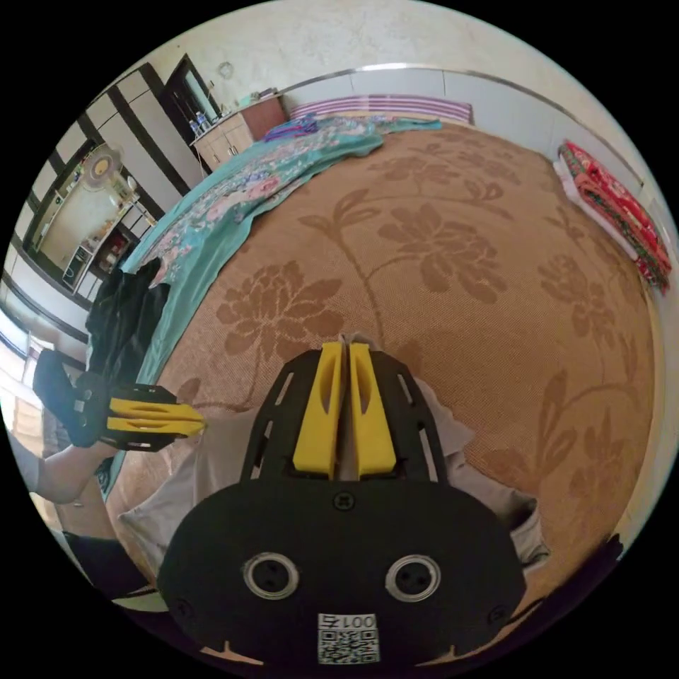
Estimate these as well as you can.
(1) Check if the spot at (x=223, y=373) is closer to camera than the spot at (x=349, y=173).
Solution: Yes
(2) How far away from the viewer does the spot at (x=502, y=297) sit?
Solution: 0.251 m
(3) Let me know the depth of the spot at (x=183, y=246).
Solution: 0.521 m
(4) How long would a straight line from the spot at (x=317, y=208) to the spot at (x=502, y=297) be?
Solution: 0.438 m
